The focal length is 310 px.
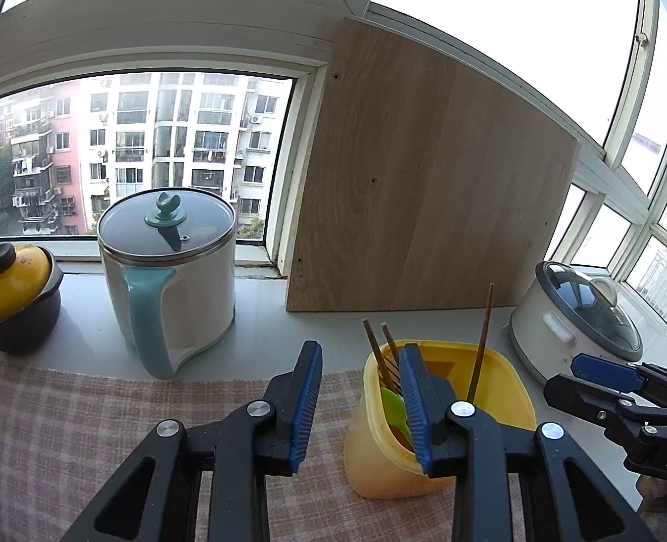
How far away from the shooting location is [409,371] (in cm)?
9.5

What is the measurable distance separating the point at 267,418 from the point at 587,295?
55.6cm

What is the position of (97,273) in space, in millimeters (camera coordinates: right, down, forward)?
(-395, 3, 394)

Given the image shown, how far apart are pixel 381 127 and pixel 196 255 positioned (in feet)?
0.87

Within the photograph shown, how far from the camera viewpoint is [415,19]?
355 millimetres

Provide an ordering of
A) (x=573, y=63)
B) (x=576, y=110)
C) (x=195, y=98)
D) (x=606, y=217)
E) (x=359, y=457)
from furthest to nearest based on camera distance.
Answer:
1. (x=606, y=217)
2. (x=576, y=110)
3. (x=573, y=63)
4. (x=195, y=98)
5. (x=359, y=457)

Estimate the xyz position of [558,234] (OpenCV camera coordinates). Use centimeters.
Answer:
(72.3, -12.2, 78.5)

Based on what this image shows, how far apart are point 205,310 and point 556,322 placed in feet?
1.55

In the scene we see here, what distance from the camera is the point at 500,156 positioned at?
41.8cm

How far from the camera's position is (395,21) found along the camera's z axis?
33.7 cm

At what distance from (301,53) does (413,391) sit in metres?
0.38

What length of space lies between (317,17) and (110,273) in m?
0.38

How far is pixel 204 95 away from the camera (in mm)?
363

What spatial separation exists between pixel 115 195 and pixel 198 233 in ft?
0.89

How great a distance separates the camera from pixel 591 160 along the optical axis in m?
0.54

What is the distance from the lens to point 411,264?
0.47m

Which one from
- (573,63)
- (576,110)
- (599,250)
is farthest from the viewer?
(599,250)

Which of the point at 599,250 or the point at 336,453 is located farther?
the point at 599,250

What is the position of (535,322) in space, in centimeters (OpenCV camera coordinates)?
(32.5, 8.5, 40.9)

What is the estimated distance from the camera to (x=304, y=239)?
0.40m

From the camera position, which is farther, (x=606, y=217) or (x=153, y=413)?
(x=606, y=217)

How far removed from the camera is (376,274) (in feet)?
1.51

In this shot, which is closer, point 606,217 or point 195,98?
point 195,98
